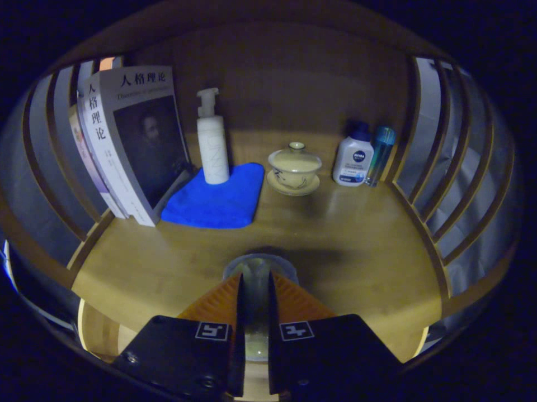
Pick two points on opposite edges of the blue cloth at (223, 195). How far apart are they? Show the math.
True size: about 12.9 cm
Edges: (172, 195), (258, 195)
Size in the image = 258 - 172 = 86 px
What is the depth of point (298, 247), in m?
0.21
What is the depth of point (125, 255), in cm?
18.8
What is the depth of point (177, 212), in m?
0.24
